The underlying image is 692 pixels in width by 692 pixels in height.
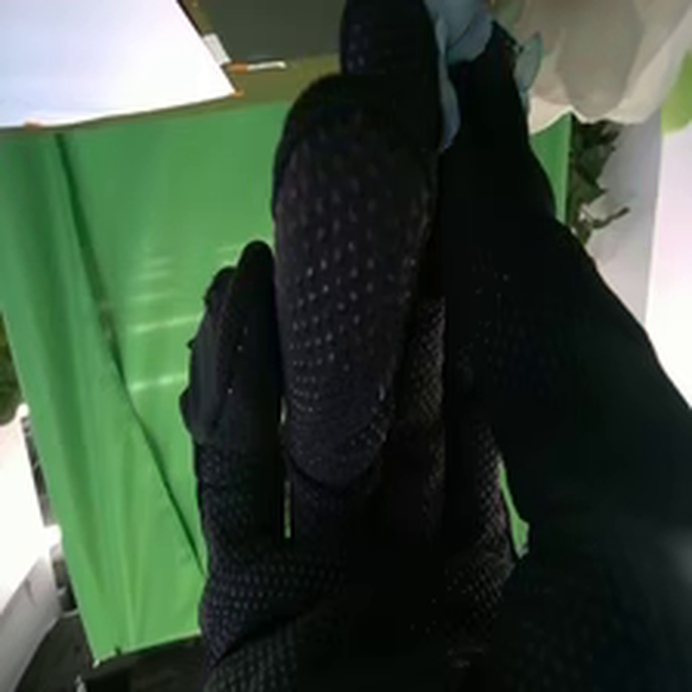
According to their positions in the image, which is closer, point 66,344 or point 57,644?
point 66,344

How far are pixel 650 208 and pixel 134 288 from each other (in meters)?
3.018

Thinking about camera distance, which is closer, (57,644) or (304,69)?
(304,69)

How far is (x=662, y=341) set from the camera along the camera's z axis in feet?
7.828

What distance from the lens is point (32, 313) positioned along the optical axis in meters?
1.119

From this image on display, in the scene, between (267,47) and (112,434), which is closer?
(267,47)

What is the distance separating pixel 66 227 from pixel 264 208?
2.044 feet

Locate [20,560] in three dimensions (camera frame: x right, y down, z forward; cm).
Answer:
(-271.9, 100.8, 286.5)

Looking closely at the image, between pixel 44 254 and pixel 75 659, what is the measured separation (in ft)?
8.450

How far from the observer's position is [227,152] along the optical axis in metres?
1.124

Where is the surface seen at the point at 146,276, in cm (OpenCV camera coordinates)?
(-67.6, -12.7, 115.8)

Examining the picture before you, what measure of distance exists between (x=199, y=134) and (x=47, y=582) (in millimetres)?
3392

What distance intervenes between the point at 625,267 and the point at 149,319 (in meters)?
2.977

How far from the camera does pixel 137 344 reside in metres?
1.190

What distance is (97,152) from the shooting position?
43.20 inches

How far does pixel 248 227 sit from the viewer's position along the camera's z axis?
1.178m

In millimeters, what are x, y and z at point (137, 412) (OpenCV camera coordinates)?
(-751, 137, 1230)

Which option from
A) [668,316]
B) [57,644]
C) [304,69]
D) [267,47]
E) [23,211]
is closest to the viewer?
[267,47]

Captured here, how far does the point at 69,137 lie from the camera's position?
1.088 metres

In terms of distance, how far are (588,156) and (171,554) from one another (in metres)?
2.982

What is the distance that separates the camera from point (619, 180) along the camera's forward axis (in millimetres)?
2481

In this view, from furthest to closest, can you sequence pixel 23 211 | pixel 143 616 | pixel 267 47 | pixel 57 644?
1. pixel 57 644
2. pixel 143 616
3. pixel 23 211
4. pixel 267 47

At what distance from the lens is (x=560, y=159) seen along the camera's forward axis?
4.114 ft
